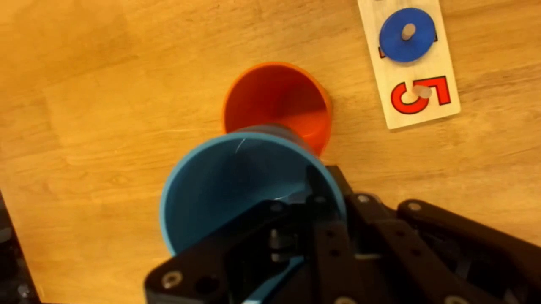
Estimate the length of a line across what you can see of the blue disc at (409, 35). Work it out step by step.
Actual size: about 3.7 cm
Endpoints: (387, 19), (428, 50)
Size in pixels = sqrt((428 - 387)^2 + (50 - 19)^2) = 51 px
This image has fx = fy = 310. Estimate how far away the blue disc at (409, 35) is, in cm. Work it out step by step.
Distance = focal length * actual size / size in pixels = 310 * 3.7 / 51 = 22.5 cm
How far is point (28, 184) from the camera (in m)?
0.437
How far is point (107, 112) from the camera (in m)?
0.360
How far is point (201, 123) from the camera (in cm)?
32.3
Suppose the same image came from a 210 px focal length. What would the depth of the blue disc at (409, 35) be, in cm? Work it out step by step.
Distance = focal length * actual size / size in pixels = 210 * 3.7 / 51 = 15.2 cm
